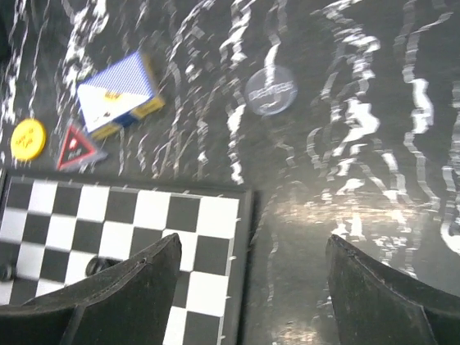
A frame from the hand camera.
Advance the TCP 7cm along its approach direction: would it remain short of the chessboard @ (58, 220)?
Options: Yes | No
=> Yes
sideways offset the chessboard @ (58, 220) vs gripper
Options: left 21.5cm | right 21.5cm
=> left 21.5cm
